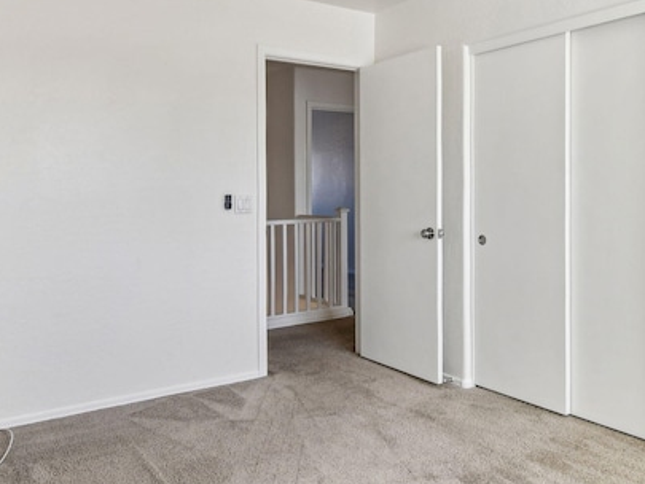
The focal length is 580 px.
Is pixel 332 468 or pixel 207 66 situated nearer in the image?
pixel 332 468

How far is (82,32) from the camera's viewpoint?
123 inches

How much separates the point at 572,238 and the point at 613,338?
0.52 m

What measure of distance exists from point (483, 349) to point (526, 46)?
172 centimetres

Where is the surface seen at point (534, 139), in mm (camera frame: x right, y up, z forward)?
(1129, 547, 3045)

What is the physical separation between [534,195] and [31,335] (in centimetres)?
272

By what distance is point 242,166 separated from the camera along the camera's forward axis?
11.9ft

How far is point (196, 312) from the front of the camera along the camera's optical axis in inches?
139

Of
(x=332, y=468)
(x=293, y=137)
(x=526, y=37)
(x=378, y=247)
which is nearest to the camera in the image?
(x=332, y=468)

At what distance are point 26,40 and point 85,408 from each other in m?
1.94

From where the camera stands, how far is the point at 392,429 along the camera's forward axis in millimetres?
2877

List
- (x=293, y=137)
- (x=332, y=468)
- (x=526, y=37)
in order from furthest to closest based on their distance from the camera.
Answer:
(x=293, y=137), (x=526, y=37), (x=332, y=468)

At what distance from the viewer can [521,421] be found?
2936 mm

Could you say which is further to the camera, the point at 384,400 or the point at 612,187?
the point at 384,400

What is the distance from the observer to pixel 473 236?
11.2ft

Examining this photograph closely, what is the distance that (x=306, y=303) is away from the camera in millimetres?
5516

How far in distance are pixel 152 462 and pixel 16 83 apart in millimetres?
1960

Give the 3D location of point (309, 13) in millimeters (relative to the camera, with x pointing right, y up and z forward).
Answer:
(-80, 1502, 3794)

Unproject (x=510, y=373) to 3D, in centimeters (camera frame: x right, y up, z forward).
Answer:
(106, -74, 326)

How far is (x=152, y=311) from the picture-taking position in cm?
339

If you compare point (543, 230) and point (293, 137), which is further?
point (293, 137)

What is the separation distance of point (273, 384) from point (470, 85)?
2156 mm

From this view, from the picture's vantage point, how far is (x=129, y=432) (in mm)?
2924
